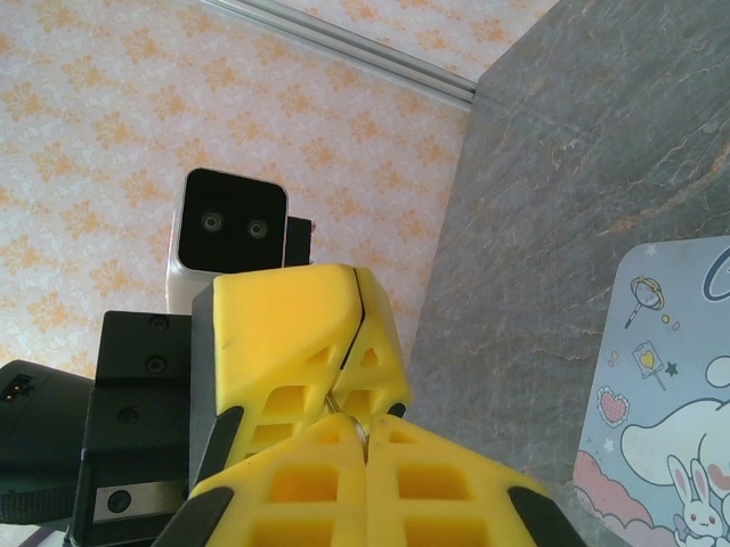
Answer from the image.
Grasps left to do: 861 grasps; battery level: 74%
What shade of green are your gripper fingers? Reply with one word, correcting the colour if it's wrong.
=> Yellow
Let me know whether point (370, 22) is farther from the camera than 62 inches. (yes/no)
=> no
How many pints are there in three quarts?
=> Six pints
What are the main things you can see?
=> Gripper fingers, a camera-like device, a cartoon mat, a stone-look surface and patterned wallpaper
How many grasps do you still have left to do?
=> 861 grasps
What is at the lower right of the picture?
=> It is a light blue mat printed with cartoon characters.
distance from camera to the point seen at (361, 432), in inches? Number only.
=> 3.2
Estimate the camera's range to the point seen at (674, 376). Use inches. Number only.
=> 7.0
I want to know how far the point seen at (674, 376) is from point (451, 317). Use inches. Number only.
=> 15.9
